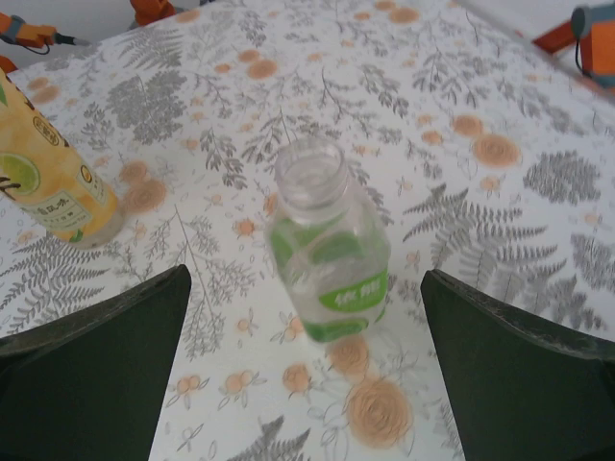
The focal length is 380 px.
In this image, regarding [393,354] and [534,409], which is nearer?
[534,409]

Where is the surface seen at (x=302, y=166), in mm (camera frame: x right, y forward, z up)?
(-3, 157, 26)

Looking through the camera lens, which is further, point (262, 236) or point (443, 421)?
point (262, 236)

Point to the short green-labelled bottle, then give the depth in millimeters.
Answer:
(332, 245), 169 millimeters

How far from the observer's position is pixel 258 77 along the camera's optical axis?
0.466 m

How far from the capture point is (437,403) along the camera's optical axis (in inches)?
9.34

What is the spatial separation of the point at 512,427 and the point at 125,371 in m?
0.096

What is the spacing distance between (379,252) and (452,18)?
1.418 feet

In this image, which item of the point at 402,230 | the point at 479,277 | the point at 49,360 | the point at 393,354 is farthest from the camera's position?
the point at 402,230

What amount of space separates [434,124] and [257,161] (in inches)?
7.17

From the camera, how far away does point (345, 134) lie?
0.386 meters

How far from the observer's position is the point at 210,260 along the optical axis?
0.322 m

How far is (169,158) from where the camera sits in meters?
0.404

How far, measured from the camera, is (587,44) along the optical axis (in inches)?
15.86

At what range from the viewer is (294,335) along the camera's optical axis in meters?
0.275

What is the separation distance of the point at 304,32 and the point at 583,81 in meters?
0.337

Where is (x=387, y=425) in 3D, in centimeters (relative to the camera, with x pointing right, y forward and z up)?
(4.9, 23.4, -12.3)

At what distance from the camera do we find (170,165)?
15.66 inches
